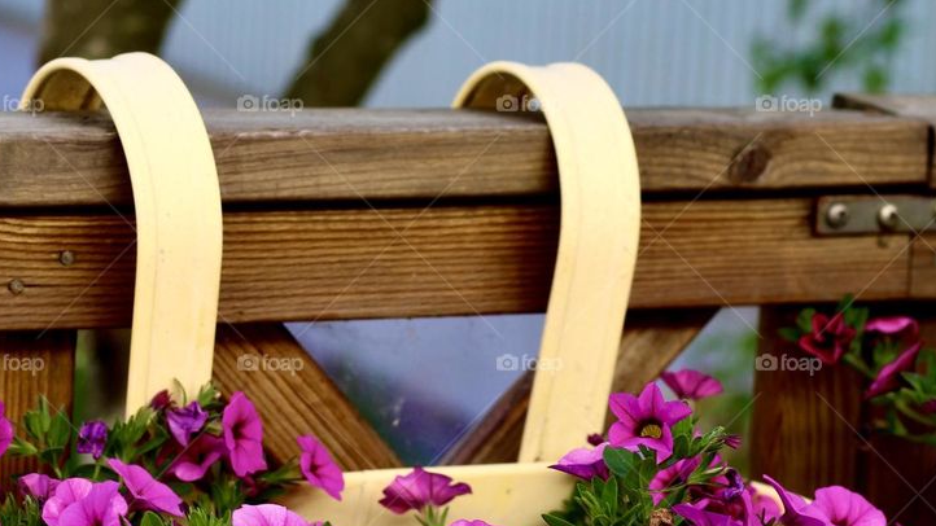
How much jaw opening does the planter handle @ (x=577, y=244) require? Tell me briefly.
Edge to edge, the planter handle @ (x=577, y=244) spans 3.3 centimeters.
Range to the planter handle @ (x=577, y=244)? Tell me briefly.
The distance between the lens and the planter handle @ (x=577, y=244) is 108.6 centimeters.
